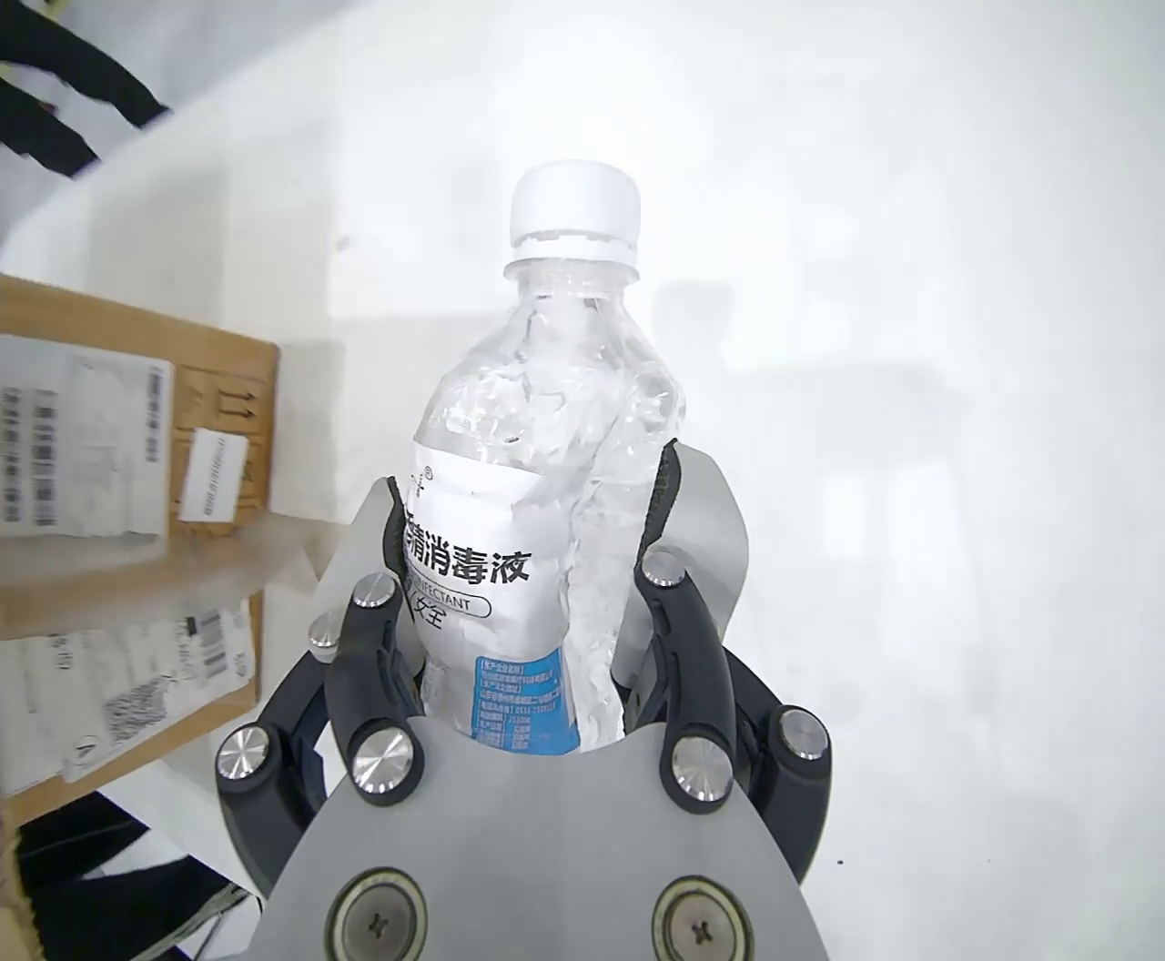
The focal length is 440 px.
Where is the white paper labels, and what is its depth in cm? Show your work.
Position in the image: (84, 444)
Edges: (86, 347), (86, 537)
Size in pixels = 537 - 347 = 190 px
Actual size ≈ 8.7 cm
Depth = focal length * actual size / size in pixels = 440 * 8.7 / 190 = 20.1 cm
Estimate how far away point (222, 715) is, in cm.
26.2
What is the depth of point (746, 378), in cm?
17.2
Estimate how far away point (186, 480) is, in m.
0.235
